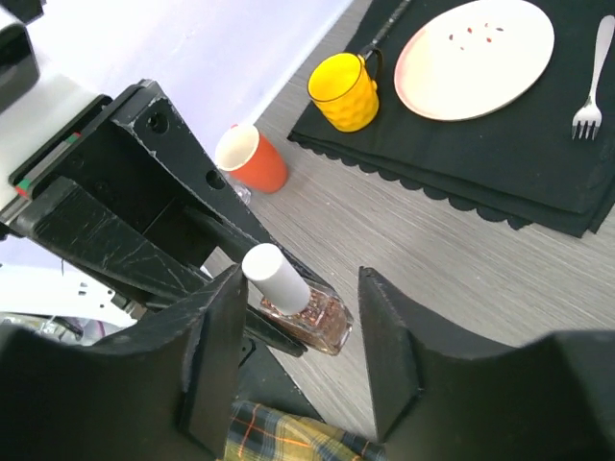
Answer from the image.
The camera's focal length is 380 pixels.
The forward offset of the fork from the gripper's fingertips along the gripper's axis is 28.9 cm.
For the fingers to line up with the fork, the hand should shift 32.1 cm right.
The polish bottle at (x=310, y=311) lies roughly 2.1 cm from the fingertips.
